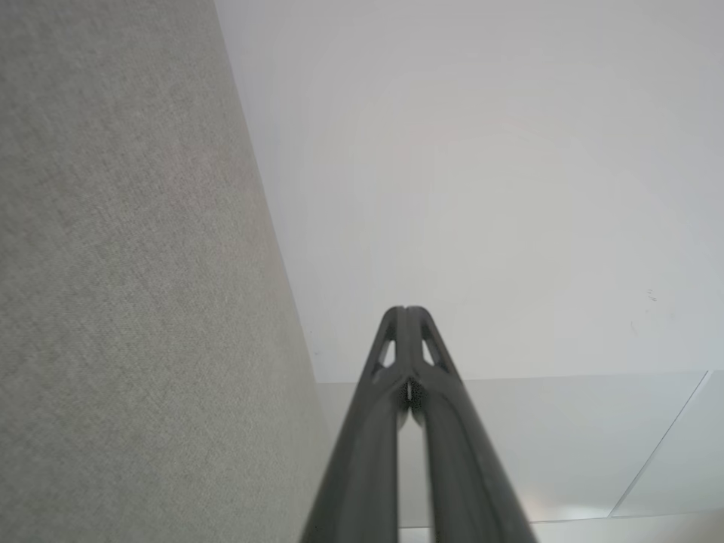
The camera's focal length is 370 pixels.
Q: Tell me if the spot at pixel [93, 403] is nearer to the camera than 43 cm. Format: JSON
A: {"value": true}
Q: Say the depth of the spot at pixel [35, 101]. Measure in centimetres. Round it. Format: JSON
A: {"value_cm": 16}
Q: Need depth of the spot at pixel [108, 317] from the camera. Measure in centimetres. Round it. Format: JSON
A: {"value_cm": 19}
